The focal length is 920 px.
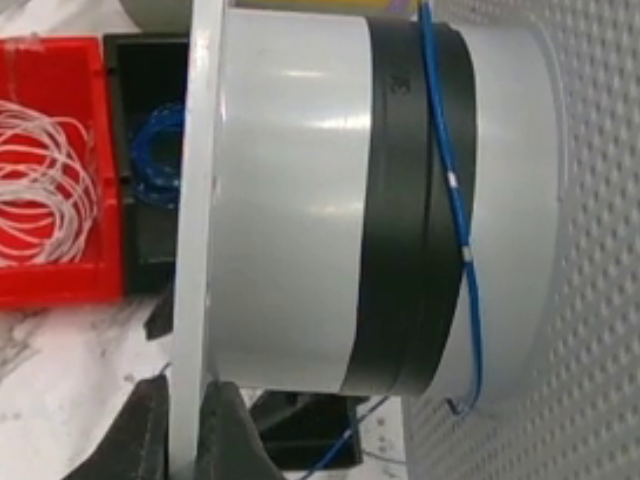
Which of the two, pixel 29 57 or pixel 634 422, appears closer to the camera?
pixel 634 422

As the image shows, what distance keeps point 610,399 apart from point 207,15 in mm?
80

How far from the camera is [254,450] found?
108 millimetres

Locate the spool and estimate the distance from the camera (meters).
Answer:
(294, 204), 0.160 meters

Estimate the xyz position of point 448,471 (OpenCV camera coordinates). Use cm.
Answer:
(2.7, 4.9, 19.5)

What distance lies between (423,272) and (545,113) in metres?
0.035

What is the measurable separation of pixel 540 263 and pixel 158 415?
0.074 metres

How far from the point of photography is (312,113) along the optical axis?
0.162m

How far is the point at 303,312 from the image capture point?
0.165 meters

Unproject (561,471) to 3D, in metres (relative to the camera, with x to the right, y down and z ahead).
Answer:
(0.038, 0.037, 0.149)

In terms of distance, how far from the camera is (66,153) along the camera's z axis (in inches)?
25.86

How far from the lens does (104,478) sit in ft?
0.318

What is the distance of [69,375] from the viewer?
57.9 cm

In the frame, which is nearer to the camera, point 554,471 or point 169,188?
point 554,471

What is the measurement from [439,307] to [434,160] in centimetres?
2.6

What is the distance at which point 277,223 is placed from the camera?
0.160 m

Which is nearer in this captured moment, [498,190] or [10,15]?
[498,190]

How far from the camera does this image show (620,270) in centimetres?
13.9
